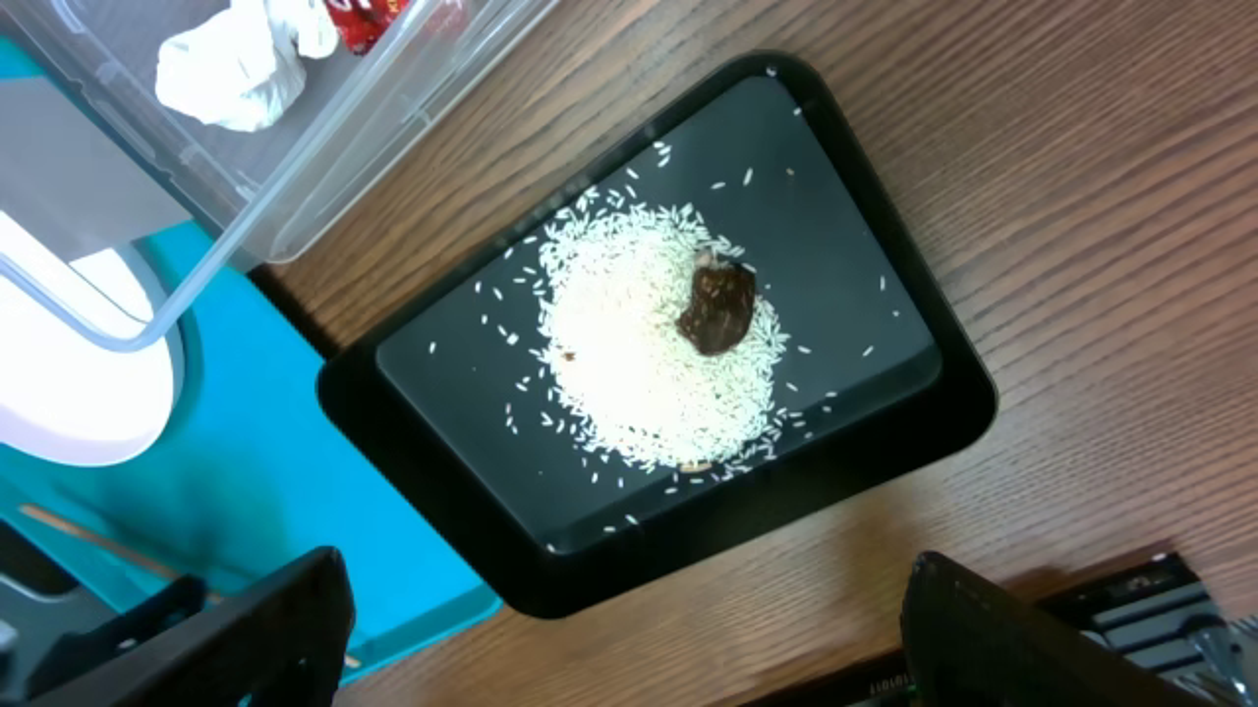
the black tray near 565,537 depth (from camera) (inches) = 15
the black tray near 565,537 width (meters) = 0.19
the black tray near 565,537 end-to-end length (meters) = 0.27
